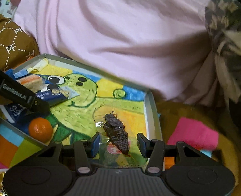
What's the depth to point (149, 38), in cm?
Somewhere near 29.9 centimetres.
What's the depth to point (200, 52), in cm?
Somewhere near 32.5 centimetres.
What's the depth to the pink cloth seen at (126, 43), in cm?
Somewhere near 30.5 centimetres.
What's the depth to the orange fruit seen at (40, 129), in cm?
Somewhere near 13.0 centimetres.
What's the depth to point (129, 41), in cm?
Somewhere near 30.1 centimetres.
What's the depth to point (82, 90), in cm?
Somewhere near 27.9 centimetres.
